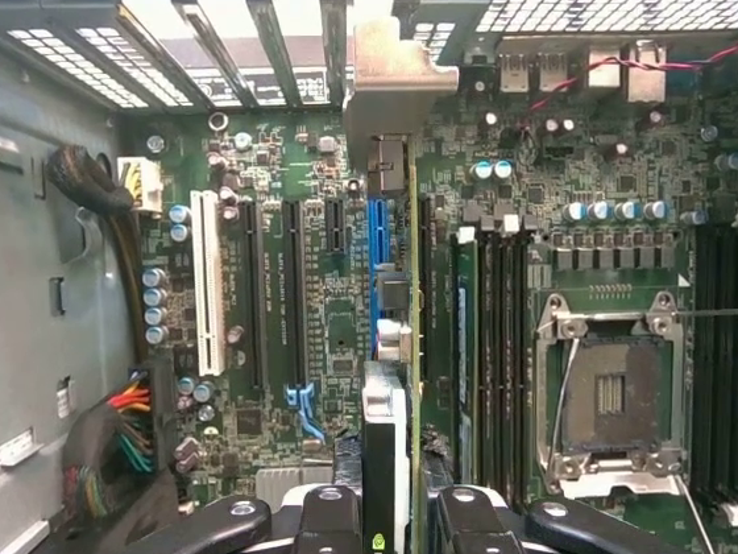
<question>Now determine: the motherboard seen at column 273, row 170 or the surface at column 194, row 545, which is farther from the camera? Tell me briefly.</question>
<answer>the motherboard seen at column 273, row 170</answer>
<question>Order the surface at column 20, row 537 and the surface at column 315, row 326 by distance to the camera: which is closest? Answer in a sentence.</question>
<answer>The closer one is the surface at column 20, row 537.</answer>
<question>How far from the motherboard seen at column 273, row 170 is the surface at column 194, row 545 in centimeters? Answer in a sentence.</question>
<answer>That's roughly 19.4cm.</answer>
<question>Which of the surface at column 688, row 132 or the surface at column 158, row 69 is the shorter distance from the camera? Tell me briefly.</question>
<answer>the surface at column 158, row 69</answer>
<question>From the camera, how far is the surface at column 207, row 152 in centimeters? Tell me briefly.</question>
<answer>24.9cm, roughly.</answer>
